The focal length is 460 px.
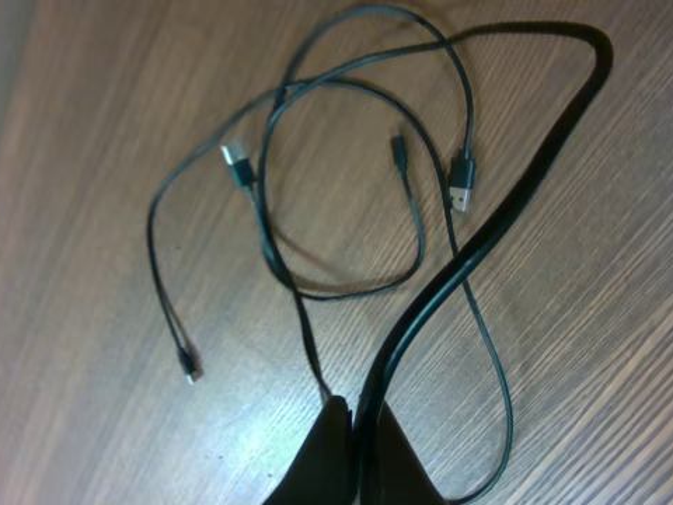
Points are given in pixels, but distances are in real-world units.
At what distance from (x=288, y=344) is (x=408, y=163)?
151 mm

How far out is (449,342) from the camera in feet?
0.907

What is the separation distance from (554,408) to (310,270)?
17.2 cm

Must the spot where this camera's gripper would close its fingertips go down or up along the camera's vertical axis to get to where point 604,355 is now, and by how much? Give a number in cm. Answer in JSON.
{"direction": "down", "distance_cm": 2.2}

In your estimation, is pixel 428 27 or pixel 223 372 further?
pixel 223 372

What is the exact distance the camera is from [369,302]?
29.6 centimetres

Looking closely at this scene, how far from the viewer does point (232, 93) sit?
325mm

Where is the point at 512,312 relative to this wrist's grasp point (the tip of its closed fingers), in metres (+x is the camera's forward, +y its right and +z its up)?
(0.164, 0.098, 0.000)

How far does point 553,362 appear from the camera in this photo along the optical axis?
25.2 cm

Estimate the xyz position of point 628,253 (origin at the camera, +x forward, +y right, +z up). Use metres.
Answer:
(0.231, 0.154, 0.000)

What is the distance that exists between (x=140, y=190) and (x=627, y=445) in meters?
0.375

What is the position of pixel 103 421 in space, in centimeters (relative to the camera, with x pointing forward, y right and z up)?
(41.6, -20.9, -15.2)

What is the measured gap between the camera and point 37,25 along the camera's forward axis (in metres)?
0.400

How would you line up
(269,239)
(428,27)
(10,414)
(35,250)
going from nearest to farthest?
(428,27) → (269,239) → (35,250) → (10,414)

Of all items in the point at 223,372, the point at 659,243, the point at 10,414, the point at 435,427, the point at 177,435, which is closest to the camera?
the point at 659,243

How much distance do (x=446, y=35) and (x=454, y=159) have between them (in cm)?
7.2

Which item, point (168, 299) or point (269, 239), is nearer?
point (269, 239)

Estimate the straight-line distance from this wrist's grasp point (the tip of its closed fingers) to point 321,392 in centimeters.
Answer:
23.2

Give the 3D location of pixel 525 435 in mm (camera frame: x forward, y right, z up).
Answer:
(263, 112, -108)

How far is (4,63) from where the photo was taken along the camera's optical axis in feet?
1.354

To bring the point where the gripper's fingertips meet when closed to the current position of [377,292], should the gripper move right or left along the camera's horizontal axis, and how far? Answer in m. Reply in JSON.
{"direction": "right", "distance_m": 0.023}

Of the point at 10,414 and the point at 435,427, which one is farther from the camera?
the point at 10,414

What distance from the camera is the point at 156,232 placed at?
36.7 cm

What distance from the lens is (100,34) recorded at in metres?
0.371

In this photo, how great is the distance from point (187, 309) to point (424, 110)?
0.232 metres

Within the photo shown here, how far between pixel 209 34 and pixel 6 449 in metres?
0.463

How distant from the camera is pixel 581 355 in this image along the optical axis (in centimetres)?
24.6
